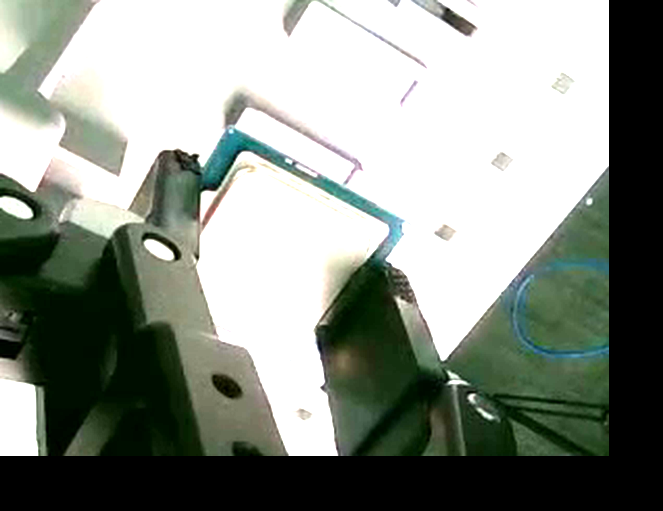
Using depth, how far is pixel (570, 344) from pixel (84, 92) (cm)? ~128.2 cm.
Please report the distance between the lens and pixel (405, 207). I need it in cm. ~38.1 cm.
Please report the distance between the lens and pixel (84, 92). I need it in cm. ~33.5 cm.
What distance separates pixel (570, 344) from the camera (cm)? ~146.5 cm.
